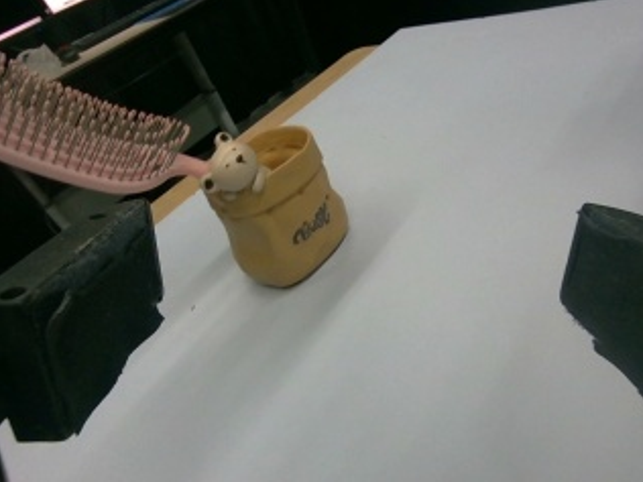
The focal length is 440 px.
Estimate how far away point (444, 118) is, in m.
0.396
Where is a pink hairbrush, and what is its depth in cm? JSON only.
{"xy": [29, 121], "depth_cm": 19.6}
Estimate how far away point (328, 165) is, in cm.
40.4
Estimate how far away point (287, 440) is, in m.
0.211
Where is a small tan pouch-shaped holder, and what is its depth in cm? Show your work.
Location: (287, 212)
Endpoints: (223, 225), (326, 175)
Size in pixels = sqrt((326 - 223)**2 + (225 - 175)**2) = 114 px
Physical size ~ 7.1 cm
Depth = focal length * physical size / size in pixels = 440 * 7.1 / 114 = 27.4 cm
